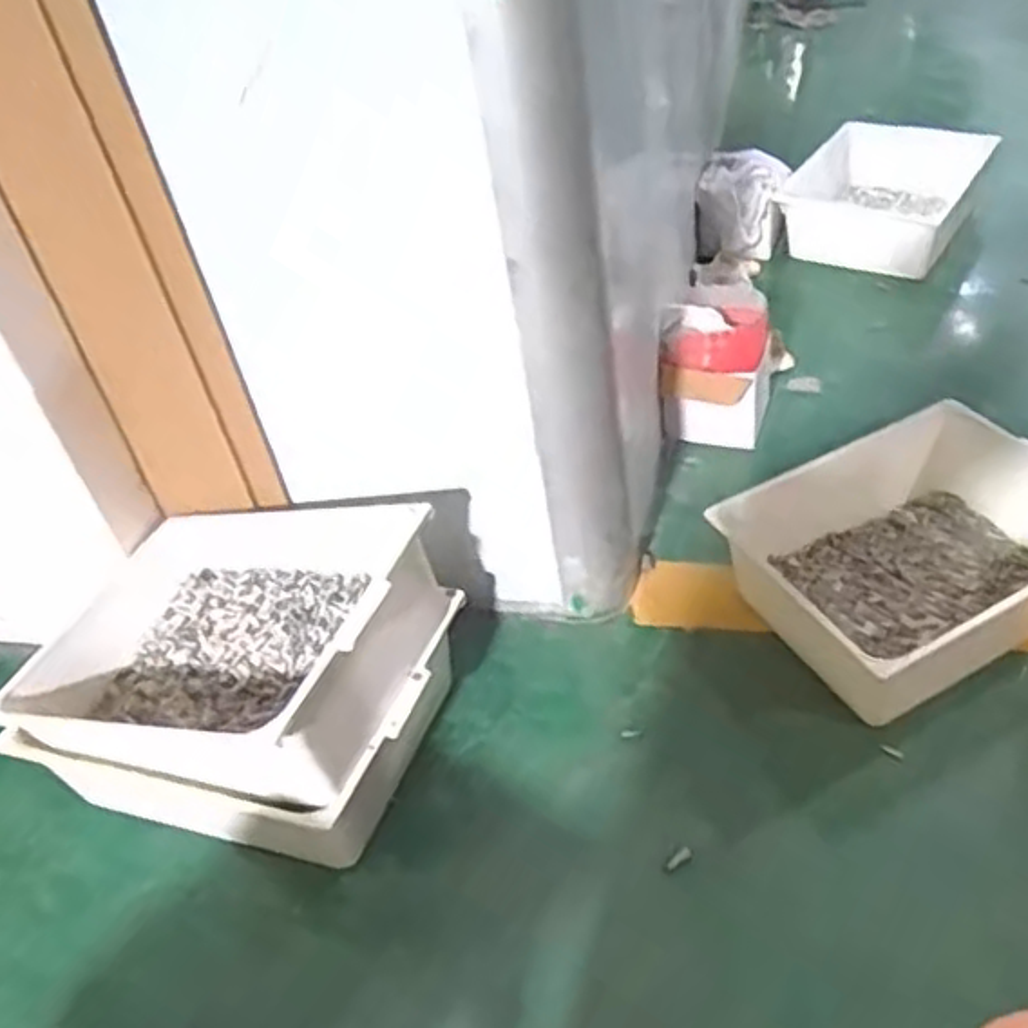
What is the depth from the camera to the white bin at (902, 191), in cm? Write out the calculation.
Edge pixels: (776, 201), (970, 201)
Actual size parallel to the image plane: about 33.6 cm
Size in pixels = 970 - 776 = 194 px
Focal length: about 1010 px
Distance = focal length * actual size / size in pixels = 1010 * 33.6 / 194 = 174.9 cm
